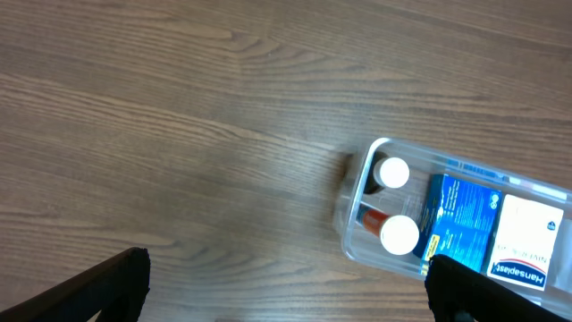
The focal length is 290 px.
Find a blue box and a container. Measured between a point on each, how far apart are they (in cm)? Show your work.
Blue box: pixel (463, 202), depth ~ 36.9 cm
Container: pixel (396, 201), depth ~ 39.9 cm
Offset across the image ~ 7.5 cm
Depth offset = 39.9 - 36.9 = 3.0 cm
Distance = sqrt(offset across the image**2 + depth offset**2) = sqrt(7.5**2 + 3.0**2) = 8.1 cm
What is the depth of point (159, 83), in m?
0.38
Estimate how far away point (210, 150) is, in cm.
38.0
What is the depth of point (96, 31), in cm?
37.2
